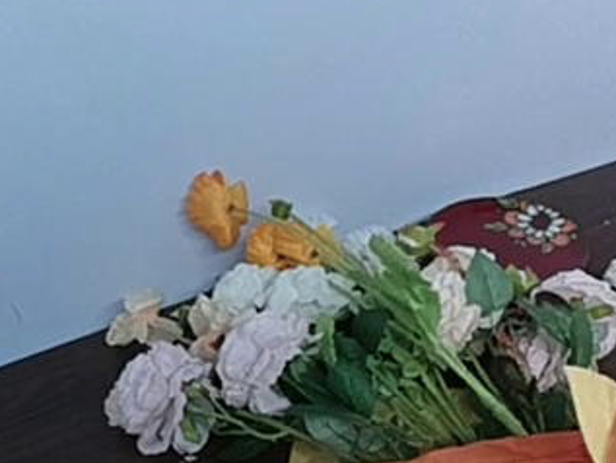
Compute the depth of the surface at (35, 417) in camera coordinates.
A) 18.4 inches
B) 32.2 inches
A
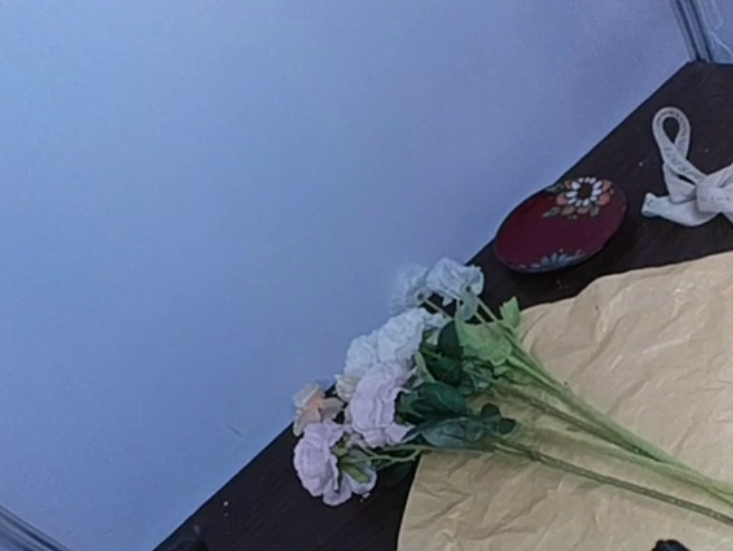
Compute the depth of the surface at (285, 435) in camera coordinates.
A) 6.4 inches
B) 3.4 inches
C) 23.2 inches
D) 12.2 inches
C
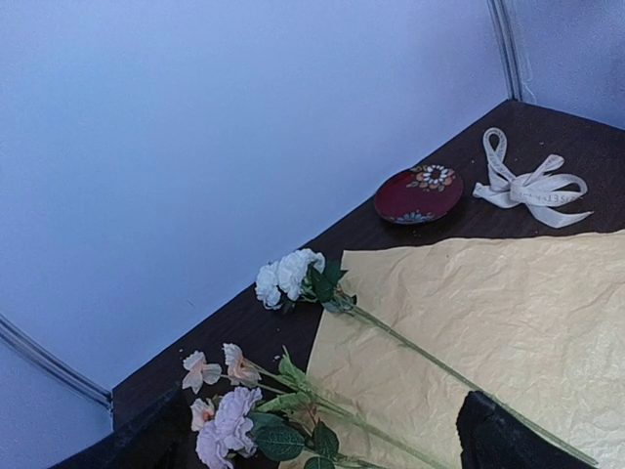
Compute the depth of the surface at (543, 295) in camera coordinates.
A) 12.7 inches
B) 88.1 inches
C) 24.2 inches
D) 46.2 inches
A
